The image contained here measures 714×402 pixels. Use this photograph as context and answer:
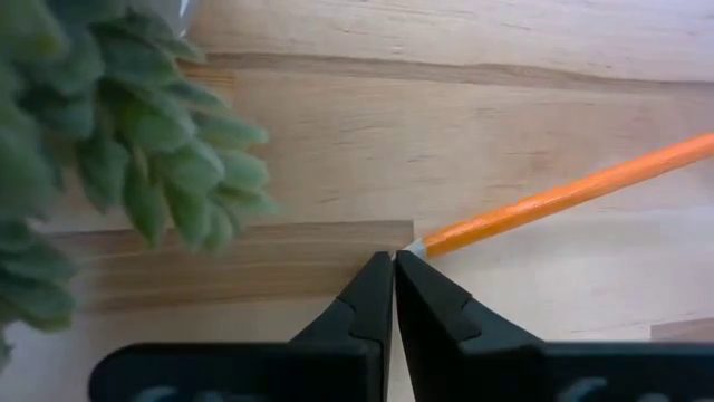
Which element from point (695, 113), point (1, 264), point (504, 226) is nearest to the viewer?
point (1, 264)

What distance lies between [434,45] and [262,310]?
99mm

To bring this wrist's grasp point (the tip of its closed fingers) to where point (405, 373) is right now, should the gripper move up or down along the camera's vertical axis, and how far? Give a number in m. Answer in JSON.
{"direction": "down", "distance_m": 0.036}

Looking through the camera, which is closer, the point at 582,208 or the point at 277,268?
the point at 277,268

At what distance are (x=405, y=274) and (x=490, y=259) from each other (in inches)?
1.84

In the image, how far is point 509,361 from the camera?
40mm

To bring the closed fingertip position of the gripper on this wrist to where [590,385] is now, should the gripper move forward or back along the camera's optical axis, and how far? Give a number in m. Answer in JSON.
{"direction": "back", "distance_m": 0.074}

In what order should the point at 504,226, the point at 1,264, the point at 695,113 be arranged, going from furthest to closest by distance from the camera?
the point at 695,113, the point at 504,226, the point at 1,264

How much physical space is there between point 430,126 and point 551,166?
4.8 centimetres

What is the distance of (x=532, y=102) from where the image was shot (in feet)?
0.410

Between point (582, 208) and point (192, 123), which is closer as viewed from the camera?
point (192, 123)

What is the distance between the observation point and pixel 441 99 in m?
0.117

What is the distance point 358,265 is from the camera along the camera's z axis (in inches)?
4.42

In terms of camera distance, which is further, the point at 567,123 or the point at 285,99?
the point at 567,123

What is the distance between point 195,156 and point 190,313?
0.044 metres

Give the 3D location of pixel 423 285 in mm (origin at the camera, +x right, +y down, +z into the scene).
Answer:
(14, 18, 81)

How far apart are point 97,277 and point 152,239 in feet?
0.056

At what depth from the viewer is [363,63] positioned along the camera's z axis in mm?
112

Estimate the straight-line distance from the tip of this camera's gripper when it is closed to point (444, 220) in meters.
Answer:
0.024

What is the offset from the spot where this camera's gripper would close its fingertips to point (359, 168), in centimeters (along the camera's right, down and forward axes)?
(-1.0, -3.0, 0.2)

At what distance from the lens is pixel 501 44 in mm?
122

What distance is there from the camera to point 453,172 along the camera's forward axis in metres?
0.119

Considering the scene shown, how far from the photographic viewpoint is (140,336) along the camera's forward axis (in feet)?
0.324

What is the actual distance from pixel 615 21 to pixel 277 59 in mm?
124

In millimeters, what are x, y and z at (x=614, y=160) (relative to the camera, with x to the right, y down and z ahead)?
(95, -16, 133)

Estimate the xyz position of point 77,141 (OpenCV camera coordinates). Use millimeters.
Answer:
(-71, -16, 90)

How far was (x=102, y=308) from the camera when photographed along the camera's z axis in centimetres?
9.7
